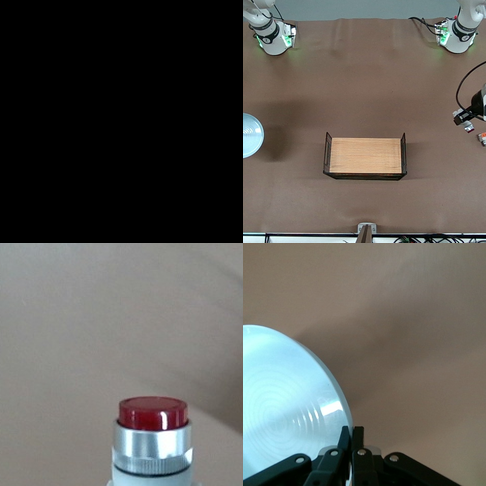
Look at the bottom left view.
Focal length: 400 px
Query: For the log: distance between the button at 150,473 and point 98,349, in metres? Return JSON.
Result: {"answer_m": 0.386}
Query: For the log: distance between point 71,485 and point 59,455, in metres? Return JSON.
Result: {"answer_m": 0.045}
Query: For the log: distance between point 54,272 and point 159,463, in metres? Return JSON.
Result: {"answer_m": 0.404}
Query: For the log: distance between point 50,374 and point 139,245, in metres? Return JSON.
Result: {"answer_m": 0.192}
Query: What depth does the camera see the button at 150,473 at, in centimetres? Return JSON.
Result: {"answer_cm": 12.8}
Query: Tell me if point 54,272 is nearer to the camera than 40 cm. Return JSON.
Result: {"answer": false}
